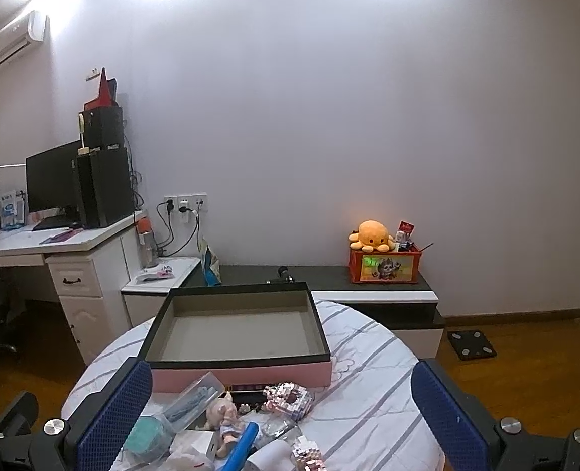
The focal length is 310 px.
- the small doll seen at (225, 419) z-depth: 314 mm.
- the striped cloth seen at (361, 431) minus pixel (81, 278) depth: -802 mm.
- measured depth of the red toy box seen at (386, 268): 1385 mm.
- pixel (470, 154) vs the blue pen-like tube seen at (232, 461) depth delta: 1155 mm.
